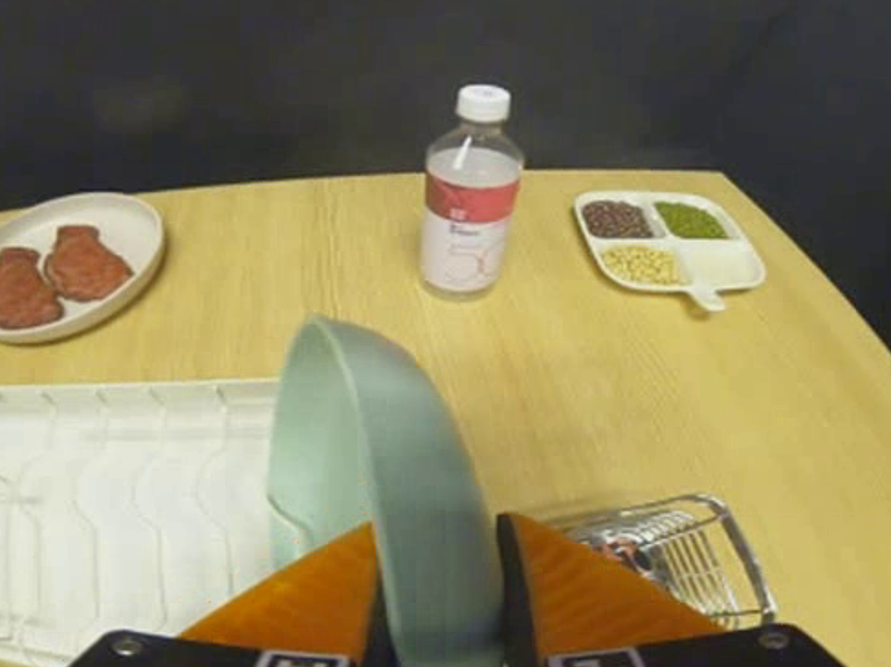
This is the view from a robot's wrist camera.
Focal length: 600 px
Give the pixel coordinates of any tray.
(673, 244)
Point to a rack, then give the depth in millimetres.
(13, 515), 280 mm
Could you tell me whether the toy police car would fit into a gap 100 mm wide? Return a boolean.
no toy police car in view
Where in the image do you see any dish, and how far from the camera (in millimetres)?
(55, 266), 430 mm
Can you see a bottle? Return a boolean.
true
